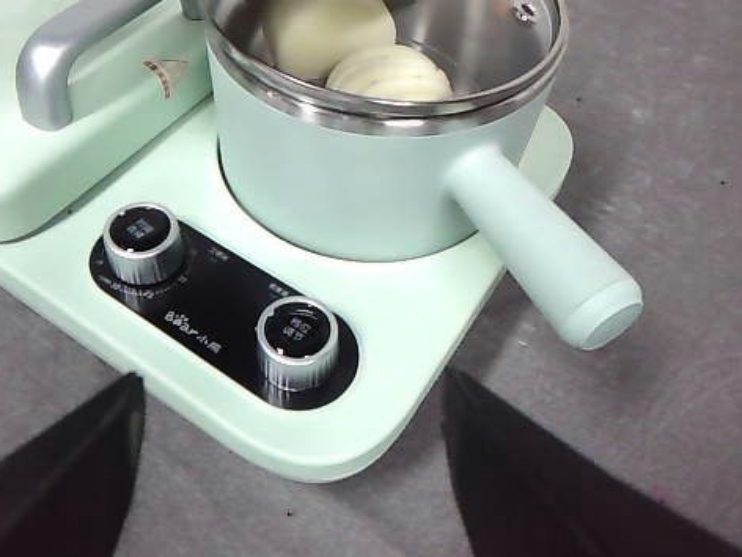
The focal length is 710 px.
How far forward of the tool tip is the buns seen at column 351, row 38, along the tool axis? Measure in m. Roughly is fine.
0.24 metres
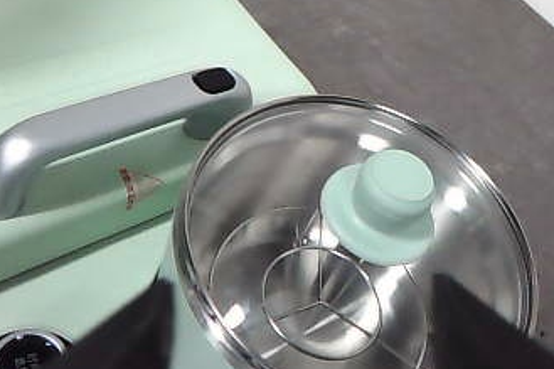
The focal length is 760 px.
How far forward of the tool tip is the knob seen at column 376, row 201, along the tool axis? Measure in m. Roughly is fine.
0.15 metres
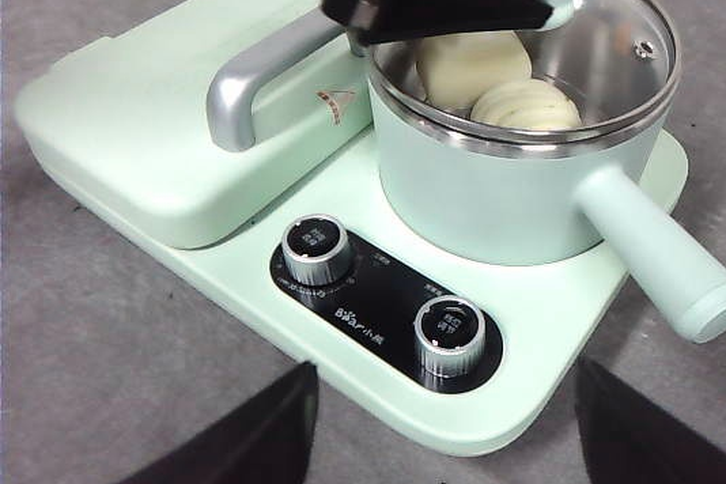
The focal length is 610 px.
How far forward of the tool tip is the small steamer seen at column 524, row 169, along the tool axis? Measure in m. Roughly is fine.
0.16 metres
